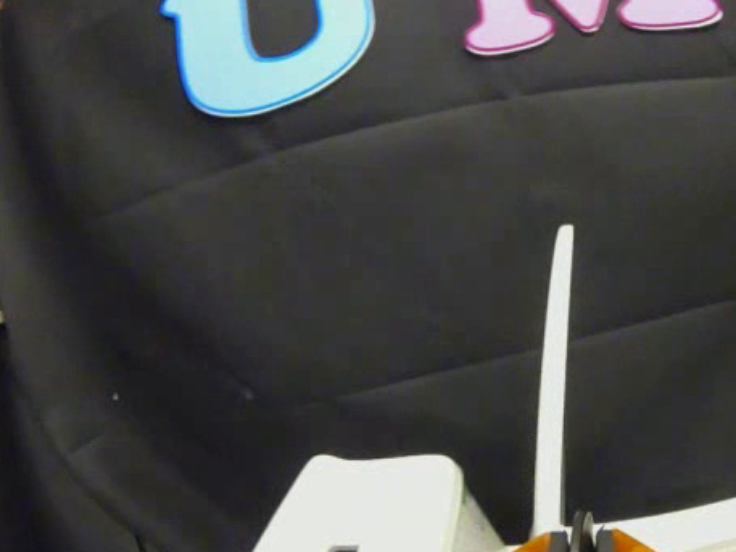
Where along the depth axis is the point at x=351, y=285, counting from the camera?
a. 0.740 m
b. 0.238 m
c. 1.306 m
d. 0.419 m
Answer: a
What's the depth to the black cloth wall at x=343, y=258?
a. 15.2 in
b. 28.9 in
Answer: b
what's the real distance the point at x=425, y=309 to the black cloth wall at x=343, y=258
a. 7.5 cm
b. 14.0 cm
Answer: b
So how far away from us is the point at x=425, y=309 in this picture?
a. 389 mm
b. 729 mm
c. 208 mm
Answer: b
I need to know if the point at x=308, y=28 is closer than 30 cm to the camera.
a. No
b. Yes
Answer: a
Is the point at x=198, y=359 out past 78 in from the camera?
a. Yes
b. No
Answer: b
